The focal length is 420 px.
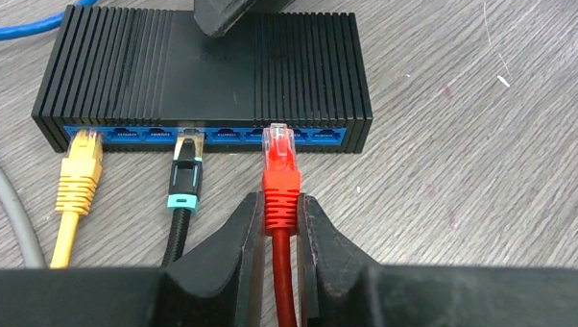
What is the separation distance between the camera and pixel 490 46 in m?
0.24

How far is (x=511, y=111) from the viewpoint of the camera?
0.715 feet

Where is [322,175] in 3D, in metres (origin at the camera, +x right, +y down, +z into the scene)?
(0.015, 0.005, 0.190)

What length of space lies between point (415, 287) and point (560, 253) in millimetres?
184

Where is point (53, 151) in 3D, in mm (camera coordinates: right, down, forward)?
(-107, -5, 186)

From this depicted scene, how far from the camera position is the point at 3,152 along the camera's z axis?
7.23 inches

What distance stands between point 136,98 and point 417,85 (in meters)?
0.14

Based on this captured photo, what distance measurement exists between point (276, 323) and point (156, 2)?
0.19 m

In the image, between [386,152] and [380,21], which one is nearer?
[386,152]

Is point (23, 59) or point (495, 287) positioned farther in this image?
point (23, 59)

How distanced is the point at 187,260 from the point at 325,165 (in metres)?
0.11

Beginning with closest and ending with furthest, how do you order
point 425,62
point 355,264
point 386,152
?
point 355,264, point 386,152, point 425,62

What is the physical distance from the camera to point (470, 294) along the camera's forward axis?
0.03 m

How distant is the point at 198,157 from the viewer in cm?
16.9

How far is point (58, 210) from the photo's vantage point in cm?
15.9

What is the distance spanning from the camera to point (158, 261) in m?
0.17

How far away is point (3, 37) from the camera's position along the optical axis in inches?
7.98

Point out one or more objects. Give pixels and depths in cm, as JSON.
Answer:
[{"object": "red plug", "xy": [280, 163], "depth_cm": 14.7}, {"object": "black plug", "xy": [185, 176], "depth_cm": 16.7}, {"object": "yellow plug", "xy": [81, 176], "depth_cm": 16.3}]
